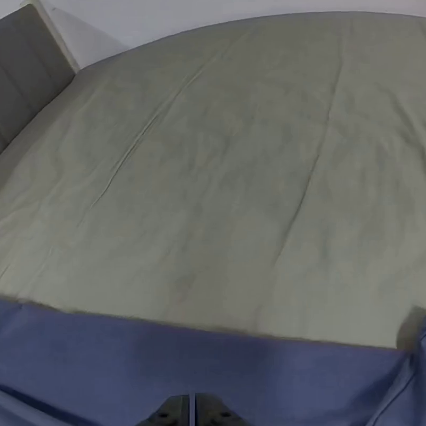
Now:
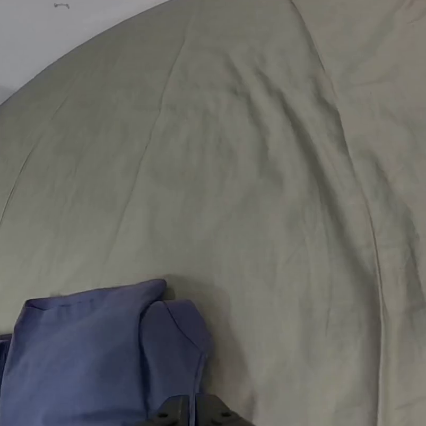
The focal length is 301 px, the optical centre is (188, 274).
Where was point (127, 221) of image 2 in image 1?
[295, 233]
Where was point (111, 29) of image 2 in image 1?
[247, 21]
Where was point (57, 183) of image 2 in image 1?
[197, 159]
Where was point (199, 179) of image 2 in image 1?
[378, 217]
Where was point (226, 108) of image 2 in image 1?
[401, 153]
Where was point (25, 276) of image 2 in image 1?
[145, 250]
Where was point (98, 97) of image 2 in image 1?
[246, 86]
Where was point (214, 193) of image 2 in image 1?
[393, 238]
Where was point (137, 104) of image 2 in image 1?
[298, 109]
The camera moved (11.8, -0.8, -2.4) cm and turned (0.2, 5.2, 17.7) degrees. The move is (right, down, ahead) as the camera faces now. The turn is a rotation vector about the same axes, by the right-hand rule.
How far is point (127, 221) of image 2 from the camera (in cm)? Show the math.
Same point in image 1: (295, 233)
Lens distortion: too large to triangulate
Depth by eye ~ 29.2 cm
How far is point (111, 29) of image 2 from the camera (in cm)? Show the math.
Same point in image 1: (247, 21)
Lens distortion: too large to triangulate
Depth by eye ~ 73.0 cm
